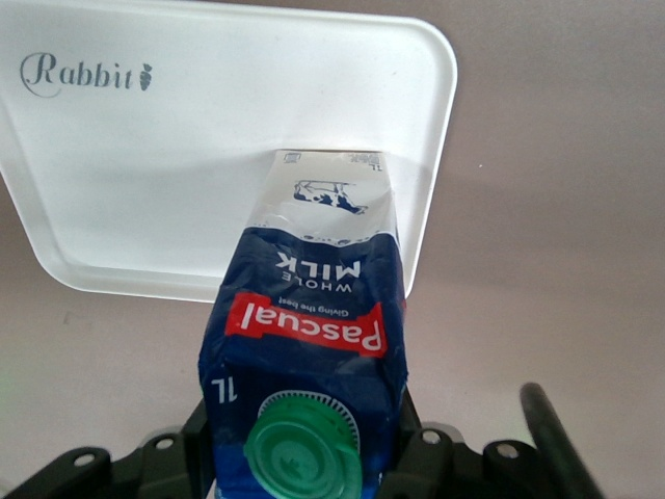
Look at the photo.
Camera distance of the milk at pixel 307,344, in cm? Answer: About 11.0cm
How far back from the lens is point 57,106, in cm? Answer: About 26.7cm
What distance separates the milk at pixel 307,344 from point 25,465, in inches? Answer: About 25.4in
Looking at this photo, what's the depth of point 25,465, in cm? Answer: About 53.5cm
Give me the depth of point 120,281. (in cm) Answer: About 34.8cm
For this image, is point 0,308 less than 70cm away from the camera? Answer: Yes
